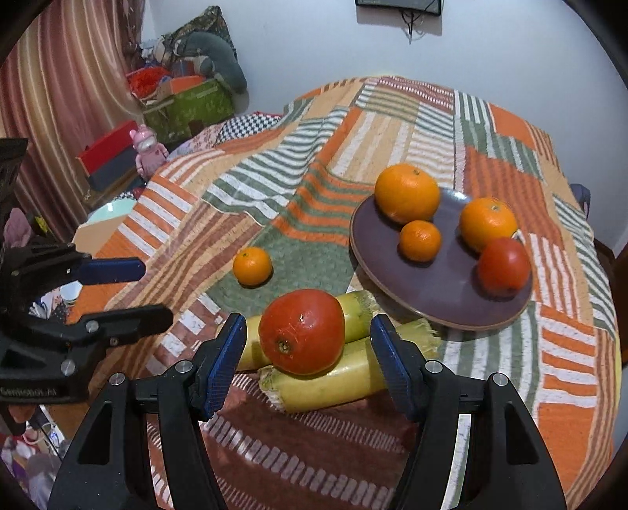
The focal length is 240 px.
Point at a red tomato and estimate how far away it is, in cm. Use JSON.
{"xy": [302, 326], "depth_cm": 10.8}
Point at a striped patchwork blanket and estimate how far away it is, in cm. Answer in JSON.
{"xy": [284, 188], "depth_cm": 30.6}
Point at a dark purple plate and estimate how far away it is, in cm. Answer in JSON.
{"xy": [441, 289], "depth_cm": 17.9}
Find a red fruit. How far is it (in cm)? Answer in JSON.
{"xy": [502, 268], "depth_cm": 14.1}
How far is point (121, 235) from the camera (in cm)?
25.8
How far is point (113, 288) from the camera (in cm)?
21.6
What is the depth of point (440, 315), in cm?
15.8
